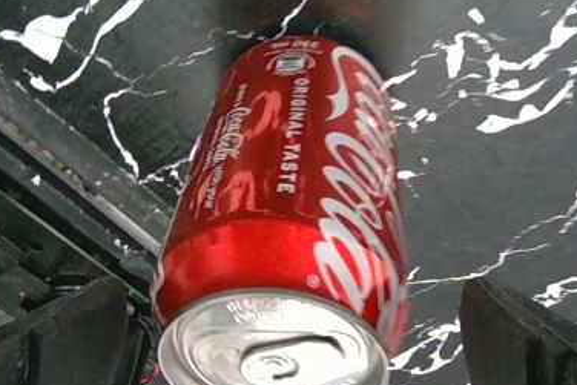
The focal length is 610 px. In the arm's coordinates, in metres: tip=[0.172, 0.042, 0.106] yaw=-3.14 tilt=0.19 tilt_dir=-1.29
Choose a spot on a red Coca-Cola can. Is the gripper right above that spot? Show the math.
Red Coca-Cola can: pixel (280, 292)
Spot straight below the gripper: (293, 285)
Error right in the image ≈ -0.002 m
Error up in the image ≈ 0.016 m
Image right, in the arm's axes = (cos(yaw), sin(yaw)) = (cos(-3.14), sin(-3.14)) = (-1.000, -0.002)
Image up, in the arm's axes = (-sin(yaw), cos(yaw)) = (0.002, -1.000)
Move = error right × image right + error up × image up = -0.002 × (-1.000, -0.002) + 0.016 × (0.002, -1.000) = (0.002, -0.016) m
Goal = tip + move = (0.172, 0.042) + (0.002, -0.016) = (0.174, 0.026) m
Distance to move = √(0.002² + (-0.016)²) = 0.016 m
Lined up (within 0.02 m)? 0.016 < 0.02, so yes
